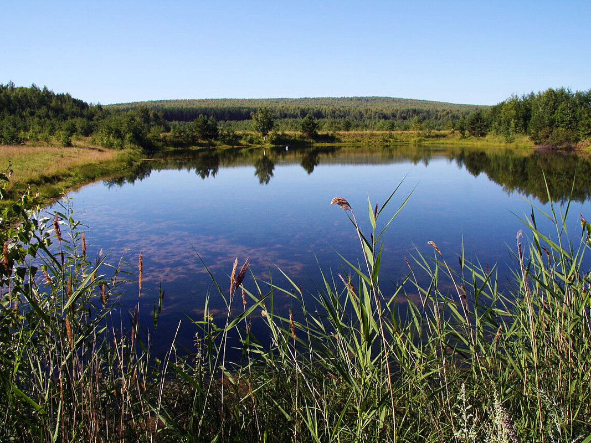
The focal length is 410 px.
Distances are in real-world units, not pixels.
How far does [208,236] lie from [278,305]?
4661 millimetres

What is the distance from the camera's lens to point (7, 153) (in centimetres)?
1985

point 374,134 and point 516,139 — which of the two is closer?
point 516,139

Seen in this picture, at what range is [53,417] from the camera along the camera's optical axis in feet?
5.42

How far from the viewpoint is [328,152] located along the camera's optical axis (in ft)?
137

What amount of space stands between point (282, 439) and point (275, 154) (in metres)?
38.5

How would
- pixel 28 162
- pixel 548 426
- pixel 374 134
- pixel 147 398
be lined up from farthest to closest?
pixel 374 134 > pixel 28 162 > pixel 147 398 > pixel 548 426

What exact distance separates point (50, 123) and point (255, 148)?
2170 cm

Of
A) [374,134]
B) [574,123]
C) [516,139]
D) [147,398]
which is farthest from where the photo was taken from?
[374,134]

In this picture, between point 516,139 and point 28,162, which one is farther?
point 516,139

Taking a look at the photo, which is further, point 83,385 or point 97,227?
point 97,227

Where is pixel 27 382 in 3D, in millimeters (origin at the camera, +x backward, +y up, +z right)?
(-2484, -983, -1633)

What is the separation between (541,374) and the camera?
2275 millimetres

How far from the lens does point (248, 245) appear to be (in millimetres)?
8785

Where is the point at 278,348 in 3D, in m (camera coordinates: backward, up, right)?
(-2.18, -0.67, -0.09)

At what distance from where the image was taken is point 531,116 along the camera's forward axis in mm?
42927

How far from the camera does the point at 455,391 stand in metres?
2.18

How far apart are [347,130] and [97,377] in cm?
6574

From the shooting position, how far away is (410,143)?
183ft

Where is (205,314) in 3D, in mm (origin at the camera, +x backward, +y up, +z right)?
(-1910, -430, -417)

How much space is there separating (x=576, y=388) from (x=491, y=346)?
42 cm

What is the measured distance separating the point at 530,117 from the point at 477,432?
4927 centimetres

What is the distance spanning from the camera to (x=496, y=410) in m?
1.47
